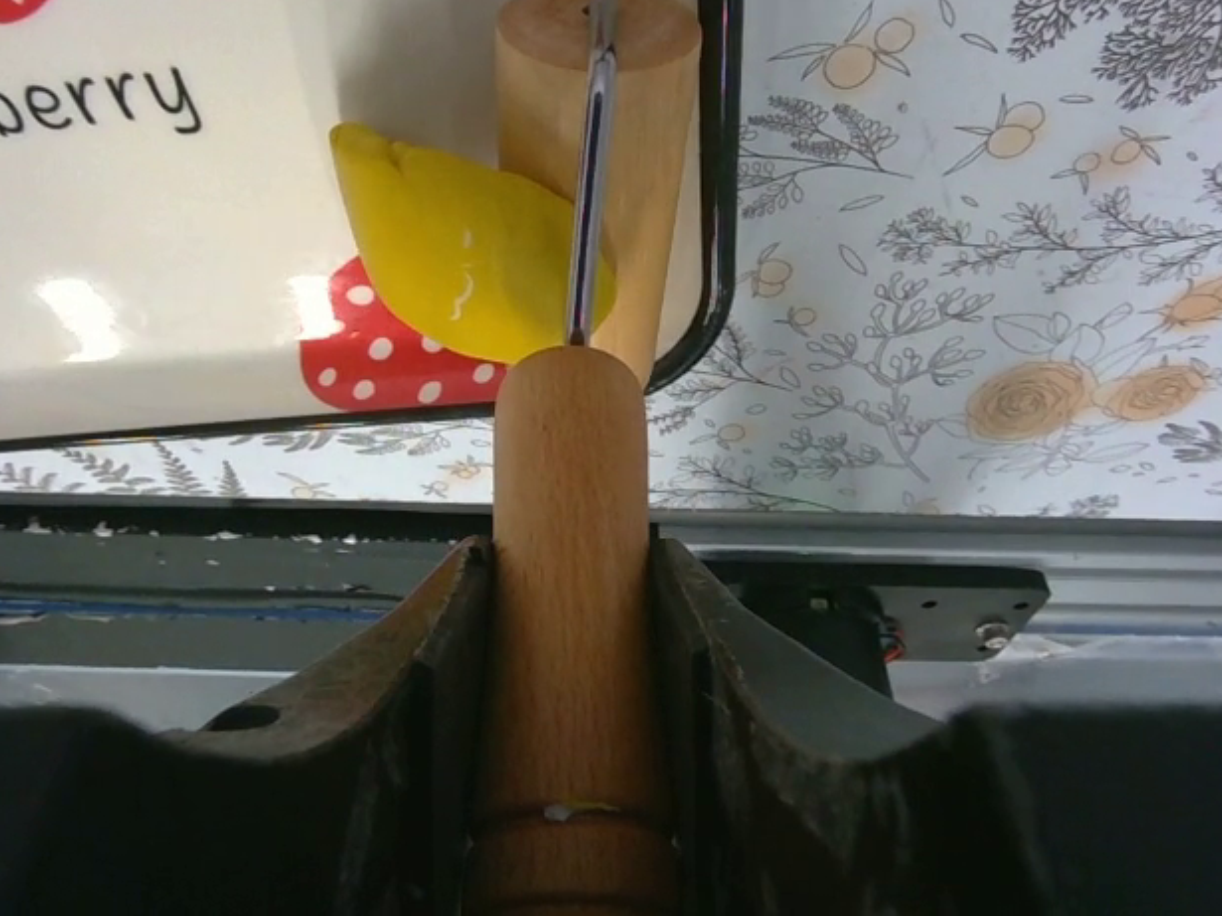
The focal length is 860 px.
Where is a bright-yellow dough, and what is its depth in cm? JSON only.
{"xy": [461, 229], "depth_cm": 18.2}
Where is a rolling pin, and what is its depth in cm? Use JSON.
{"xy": [573, 851], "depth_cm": 10.3}
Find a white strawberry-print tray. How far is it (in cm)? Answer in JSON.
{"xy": [40, 245], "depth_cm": 23.2}
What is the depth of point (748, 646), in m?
0.09
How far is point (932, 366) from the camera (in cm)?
27.1
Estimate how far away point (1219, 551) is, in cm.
35.1
